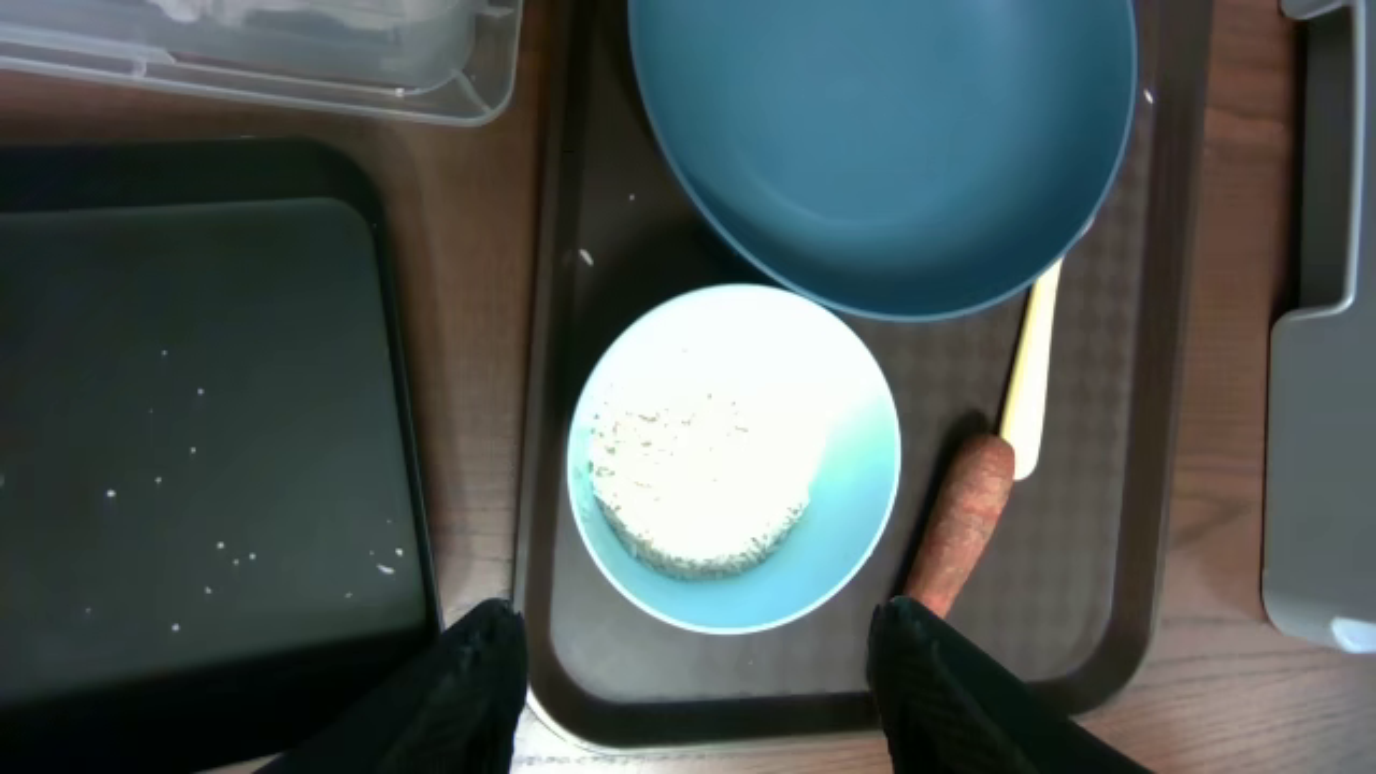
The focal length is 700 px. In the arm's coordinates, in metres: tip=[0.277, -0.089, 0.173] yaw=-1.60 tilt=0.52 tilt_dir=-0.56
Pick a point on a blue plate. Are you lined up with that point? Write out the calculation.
Blue plate: pixel (891, 132)
Going straight down, the gripper lands at: (569, 482)
Error right in the picture ≈ 0.138 m
Error up in the picture ≈ 0.142 m
Picture right, in the arm's axes = (cos(yaw), sin(yaw)) = (cos(-1.60), sin(-1.60)) = (-0.029, -1.000)
Picture up, in the arm's axes = (-sin(yaw), cos(yaw)) = (1.000, -0.029)
Move = error right · picture right + error up · picture up = 0.138 · (-0.029, -1.000) + 0.142 · (1.000, -0.029) = (0.138, -0.142) m
Target = tip + move = (0.277, -0.089) + (0.138, -0.142) = (0.415, -0.231) m
Length of the move = √(0.138² + (-0.142)²) = 0.198 m
Lined up (within 0.02 m)? 0.198 ≥ 0.02, so no
